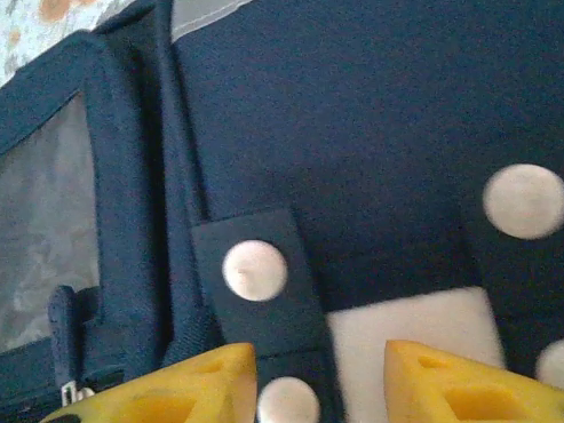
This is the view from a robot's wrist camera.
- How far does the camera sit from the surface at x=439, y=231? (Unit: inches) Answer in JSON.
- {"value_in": 3.8}
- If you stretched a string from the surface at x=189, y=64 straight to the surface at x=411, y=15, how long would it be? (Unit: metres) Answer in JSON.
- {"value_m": 0.065}
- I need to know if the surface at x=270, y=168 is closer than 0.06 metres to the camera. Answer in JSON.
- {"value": false}
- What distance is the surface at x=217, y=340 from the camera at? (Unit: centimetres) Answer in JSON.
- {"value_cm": 11.2}
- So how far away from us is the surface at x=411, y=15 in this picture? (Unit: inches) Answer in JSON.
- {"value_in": 4.1}
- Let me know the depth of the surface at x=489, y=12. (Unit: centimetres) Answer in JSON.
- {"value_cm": 9.7}
